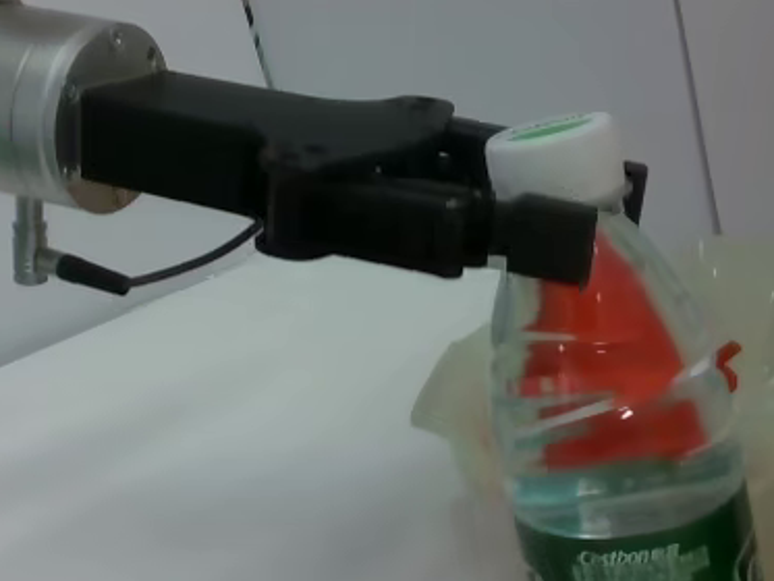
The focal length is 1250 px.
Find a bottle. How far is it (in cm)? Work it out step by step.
Pixel: (619, 449)
Opposite edges: (504, 468), (733, 437)
Apparent size = sqrt((733 - 504)**2 + (468 - 437)**2) = 231 px
True size ~ 5.6 cm
Distance from the camera = focal length * true size / apparent size = 1250 * 5.6 / 231 = 30.3 cm
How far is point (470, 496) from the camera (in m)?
0.52
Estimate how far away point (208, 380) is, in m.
0.74
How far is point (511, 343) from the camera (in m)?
0.32
